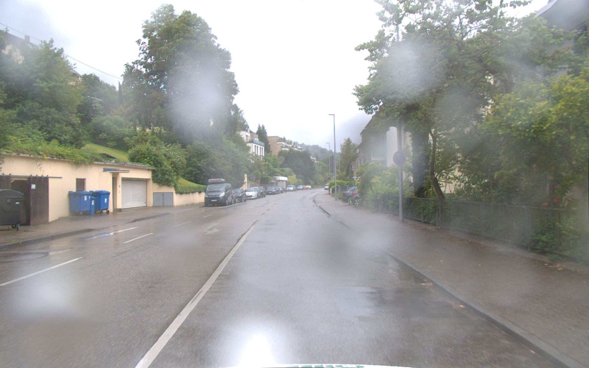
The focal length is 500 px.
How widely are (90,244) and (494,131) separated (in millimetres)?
11140

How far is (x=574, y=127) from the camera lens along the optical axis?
31.8 ft

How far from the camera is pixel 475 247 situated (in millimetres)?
11514

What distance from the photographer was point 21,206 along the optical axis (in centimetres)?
1818

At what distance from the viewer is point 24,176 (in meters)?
23.6

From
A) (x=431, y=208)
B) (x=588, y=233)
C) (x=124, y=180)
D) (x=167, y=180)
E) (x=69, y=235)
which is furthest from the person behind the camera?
(x=167, y=180)

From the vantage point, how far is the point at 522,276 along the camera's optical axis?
8024 mm

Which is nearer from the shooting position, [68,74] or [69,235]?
[69,235]

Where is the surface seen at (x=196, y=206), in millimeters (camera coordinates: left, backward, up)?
(8767, -42348, -2073)

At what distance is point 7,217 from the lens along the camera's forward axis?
17922 millimetres

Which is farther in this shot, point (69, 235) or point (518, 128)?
point (69, 235)

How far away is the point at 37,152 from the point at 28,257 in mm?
14800

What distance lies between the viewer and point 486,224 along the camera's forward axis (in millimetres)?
12489

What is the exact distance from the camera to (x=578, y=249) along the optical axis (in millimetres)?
8575

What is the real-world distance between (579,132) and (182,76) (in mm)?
51830

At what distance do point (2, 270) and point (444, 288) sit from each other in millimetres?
8592

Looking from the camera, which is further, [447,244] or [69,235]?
[69,235]

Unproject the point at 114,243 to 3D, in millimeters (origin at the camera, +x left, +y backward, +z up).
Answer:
(5232, -14034, -1686)

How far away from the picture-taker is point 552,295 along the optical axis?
6.75 metres

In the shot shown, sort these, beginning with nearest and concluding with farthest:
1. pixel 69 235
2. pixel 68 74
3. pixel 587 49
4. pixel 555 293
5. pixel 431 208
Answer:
pixel 555 293 → pixel 587 49 → pixel 431 208 → pixel 69 235 → pixel 68 74

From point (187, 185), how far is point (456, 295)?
4330 centimetres

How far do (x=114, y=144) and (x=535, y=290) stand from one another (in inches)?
2153

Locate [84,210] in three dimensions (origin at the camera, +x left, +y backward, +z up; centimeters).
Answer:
(1201, -2770, -158)
